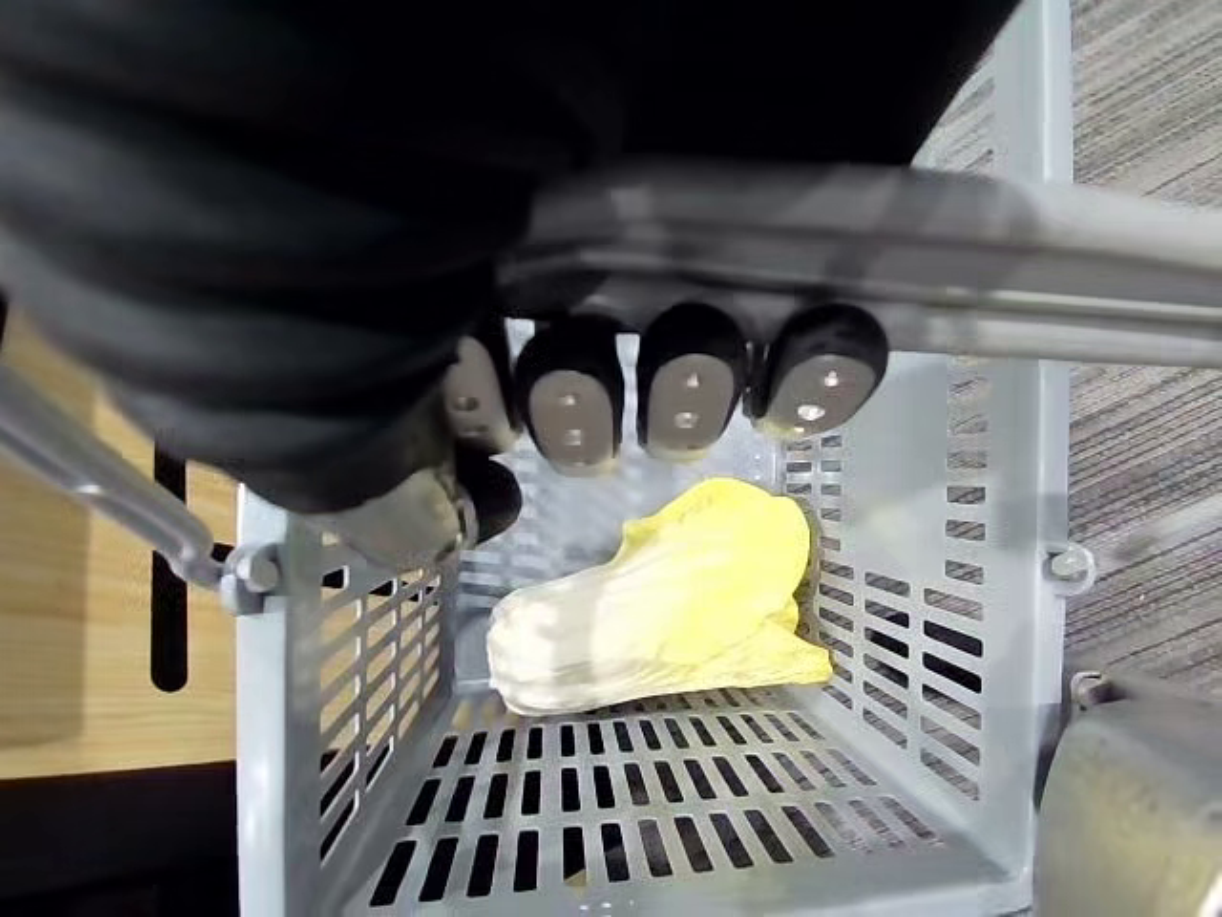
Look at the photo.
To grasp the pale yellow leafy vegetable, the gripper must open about 0.09 metres.
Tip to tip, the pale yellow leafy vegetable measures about 0.17 metres.
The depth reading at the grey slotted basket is 0.24 metres.
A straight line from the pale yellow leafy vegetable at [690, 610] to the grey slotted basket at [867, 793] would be 0.11 metres long.
